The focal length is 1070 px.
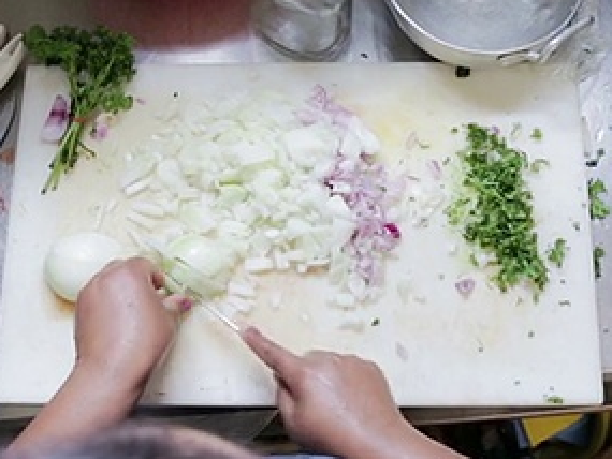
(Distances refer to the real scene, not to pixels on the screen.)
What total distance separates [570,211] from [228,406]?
39cm

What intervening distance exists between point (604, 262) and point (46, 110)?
23.2 inches

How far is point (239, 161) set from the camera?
1050mm

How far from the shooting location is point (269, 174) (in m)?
1.05

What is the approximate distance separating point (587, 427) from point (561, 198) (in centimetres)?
65

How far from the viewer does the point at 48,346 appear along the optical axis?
1.03 metres

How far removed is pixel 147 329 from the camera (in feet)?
3.17

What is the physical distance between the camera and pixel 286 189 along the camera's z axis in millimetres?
1050

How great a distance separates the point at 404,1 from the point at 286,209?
26 centimetres

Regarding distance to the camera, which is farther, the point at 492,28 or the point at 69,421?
the point at 492,28

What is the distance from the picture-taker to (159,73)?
43.9 inches

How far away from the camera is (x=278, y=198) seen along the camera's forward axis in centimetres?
104

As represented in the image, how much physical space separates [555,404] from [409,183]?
259 mm

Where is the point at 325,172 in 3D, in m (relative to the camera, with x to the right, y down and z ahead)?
(0.02, -0.06, 1.05)

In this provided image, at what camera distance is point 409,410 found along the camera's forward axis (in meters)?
1.04

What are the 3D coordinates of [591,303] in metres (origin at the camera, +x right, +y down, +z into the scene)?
(0.28, 0.07, 1.04)

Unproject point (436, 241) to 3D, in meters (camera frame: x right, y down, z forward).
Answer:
(0.13, 0.01, 1.05)

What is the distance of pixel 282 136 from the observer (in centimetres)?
107

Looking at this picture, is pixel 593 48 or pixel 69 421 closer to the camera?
pixel 69 421

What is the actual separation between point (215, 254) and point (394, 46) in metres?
0.31
